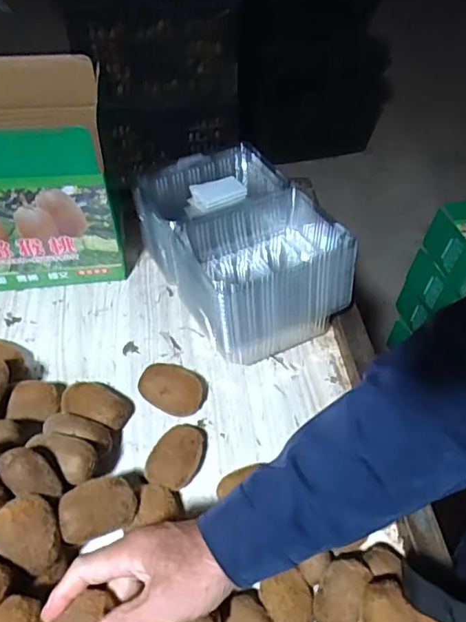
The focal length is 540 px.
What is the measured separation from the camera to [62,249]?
66.5 centimetres

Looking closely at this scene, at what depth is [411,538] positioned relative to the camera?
1.557 ft

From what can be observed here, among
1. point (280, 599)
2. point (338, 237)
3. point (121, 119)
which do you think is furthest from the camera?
point (121, 119)

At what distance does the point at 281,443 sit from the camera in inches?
22.30

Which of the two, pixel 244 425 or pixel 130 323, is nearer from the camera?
pixel 244 425

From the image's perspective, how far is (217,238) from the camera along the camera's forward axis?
2.057ft

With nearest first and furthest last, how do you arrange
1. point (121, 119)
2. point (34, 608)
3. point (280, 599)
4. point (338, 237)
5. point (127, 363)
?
point (34, 608), point (280, 599), point (338, 237), point (127, 363), point (121, 119)

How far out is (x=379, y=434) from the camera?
37.1 cm

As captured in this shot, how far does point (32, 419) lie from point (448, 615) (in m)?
0.420

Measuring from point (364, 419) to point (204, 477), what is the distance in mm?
220

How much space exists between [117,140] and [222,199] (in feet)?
3.228

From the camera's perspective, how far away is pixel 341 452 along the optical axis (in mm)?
376

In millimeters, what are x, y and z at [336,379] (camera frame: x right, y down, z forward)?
(119, 79, 612)

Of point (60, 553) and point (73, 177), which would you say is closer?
point (60, 553)

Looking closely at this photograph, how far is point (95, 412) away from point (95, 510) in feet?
0.401

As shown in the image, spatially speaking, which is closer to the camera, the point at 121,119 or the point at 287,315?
the point at 287,315

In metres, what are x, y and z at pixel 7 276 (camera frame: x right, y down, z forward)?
(-0.287, -0.044, 0.695)

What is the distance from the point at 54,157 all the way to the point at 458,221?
87.4 cm

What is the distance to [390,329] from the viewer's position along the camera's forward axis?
148.8 cm

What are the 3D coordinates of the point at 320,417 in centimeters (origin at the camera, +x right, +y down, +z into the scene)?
(6.7, 8.2, 41.0)

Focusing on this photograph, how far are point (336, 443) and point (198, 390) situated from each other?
0.760ft

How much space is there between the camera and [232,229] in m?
0.624

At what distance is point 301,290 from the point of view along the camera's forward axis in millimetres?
567
